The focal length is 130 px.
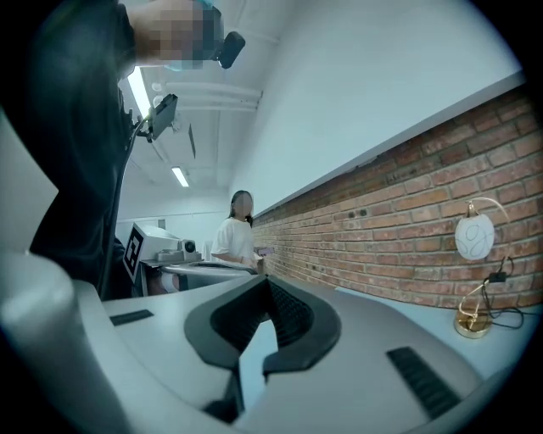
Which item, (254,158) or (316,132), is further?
(254,158)

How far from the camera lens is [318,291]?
0.076 m

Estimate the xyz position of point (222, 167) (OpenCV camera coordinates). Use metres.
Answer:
(-1.363, -1.325, 3.493)

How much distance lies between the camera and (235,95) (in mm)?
1245

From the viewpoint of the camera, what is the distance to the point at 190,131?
178.0 cm

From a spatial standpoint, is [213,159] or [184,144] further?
[213,159]

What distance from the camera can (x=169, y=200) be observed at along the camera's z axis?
3985 millimetres

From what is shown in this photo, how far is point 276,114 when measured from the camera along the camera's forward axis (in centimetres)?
103.4

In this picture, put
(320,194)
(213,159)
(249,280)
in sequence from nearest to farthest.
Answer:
(249,280) → (320,194) → (213,159)

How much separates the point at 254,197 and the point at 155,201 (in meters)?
4.425

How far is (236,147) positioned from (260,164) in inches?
65.51

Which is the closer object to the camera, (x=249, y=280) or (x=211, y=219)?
(x=249, y=280)

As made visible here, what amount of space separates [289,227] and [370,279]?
2.749 ft

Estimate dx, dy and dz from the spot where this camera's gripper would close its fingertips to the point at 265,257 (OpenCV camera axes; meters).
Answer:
(-0.065, 0.671, 1.907)

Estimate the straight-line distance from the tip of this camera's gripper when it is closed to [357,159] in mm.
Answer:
616

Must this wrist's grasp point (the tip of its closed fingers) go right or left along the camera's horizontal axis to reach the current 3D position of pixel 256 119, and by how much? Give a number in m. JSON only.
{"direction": "left", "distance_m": 0.168}

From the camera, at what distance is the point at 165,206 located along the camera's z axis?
3916 millimetres

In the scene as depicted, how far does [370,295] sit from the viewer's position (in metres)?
0.510

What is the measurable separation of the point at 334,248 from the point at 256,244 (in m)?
1.830

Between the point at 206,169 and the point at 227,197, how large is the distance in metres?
1.469

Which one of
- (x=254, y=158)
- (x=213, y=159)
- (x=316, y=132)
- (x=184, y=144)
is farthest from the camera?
(x=213, y=159)

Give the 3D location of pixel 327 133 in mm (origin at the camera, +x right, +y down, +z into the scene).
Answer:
(302, -417, 577)

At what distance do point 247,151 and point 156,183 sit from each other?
427.0cm

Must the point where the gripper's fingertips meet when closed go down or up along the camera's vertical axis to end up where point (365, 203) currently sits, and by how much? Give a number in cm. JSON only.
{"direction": "up", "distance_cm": 9.9}

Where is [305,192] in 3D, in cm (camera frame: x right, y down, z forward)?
(29.1, -16.1, 99.9)

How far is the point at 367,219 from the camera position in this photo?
1.819 ft

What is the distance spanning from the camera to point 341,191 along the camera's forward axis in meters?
0.695
